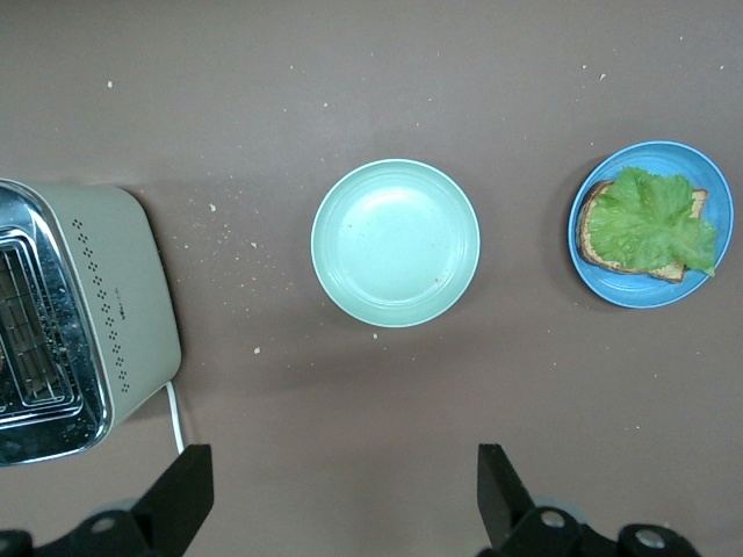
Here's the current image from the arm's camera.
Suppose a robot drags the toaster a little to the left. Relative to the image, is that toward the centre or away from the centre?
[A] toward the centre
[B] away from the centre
B
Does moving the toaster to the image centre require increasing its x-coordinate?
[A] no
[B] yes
B
